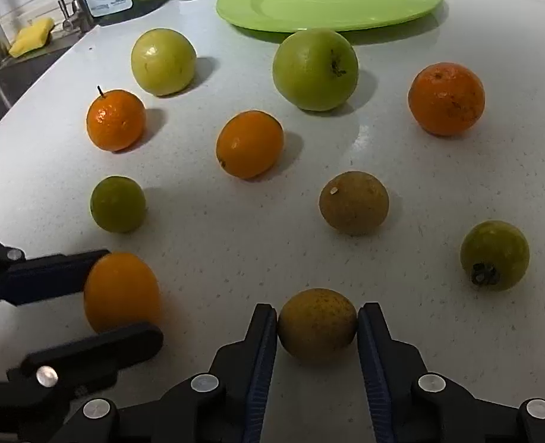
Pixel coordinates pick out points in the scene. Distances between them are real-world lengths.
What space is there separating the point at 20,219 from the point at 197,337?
0.541 ft

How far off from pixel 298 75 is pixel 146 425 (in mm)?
172

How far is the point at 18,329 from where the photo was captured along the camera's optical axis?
15.9 cm

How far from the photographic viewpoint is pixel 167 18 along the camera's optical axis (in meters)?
0.368

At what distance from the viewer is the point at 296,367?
5.07 inches

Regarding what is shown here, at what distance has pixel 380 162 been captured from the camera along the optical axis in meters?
0.180

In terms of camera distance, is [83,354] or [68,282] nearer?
[83,354]

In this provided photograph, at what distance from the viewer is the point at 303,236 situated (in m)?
0.162

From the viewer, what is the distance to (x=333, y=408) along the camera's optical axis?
11.7 cm

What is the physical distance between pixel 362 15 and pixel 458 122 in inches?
6.76

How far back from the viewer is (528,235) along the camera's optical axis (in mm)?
139

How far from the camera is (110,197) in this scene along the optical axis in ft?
0.547

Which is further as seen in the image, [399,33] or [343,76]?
[399,33]

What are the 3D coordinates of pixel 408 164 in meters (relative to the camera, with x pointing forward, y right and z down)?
(0.176, 0.069, -0.029)

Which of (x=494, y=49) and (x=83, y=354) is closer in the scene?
(x=83, y=354)

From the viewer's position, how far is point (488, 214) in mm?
150

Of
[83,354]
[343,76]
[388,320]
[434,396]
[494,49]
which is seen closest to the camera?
[434,396]

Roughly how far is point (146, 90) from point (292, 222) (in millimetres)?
161

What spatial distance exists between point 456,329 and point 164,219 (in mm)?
146

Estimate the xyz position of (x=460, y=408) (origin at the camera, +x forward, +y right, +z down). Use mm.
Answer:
(63, 39, 40)

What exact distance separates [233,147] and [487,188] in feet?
0.414

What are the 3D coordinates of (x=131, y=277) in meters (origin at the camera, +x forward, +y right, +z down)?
(0.133, -0.055, 0.022)

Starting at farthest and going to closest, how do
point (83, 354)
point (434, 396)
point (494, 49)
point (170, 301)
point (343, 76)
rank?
1. point (494, 49)
2. point (343, 76)
3. point (170, 301)
4. point (83, 354)
5. point (434, 396)
